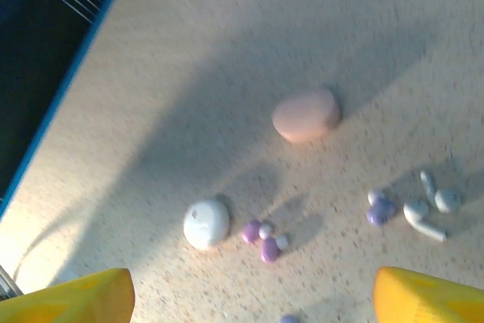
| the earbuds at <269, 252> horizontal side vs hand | right |
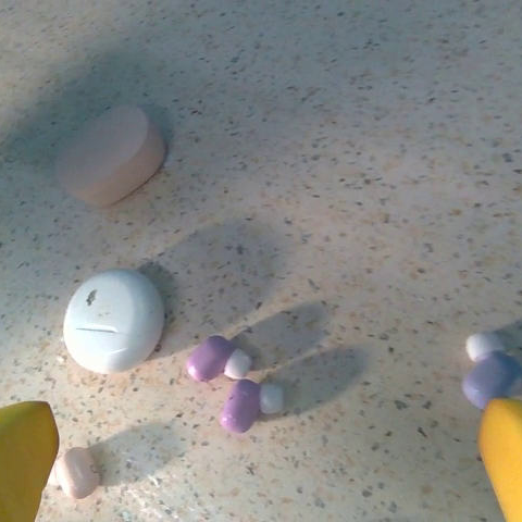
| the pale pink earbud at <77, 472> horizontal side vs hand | left |
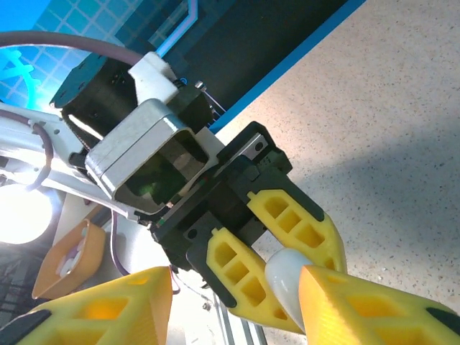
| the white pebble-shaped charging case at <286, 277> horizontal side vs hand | right |
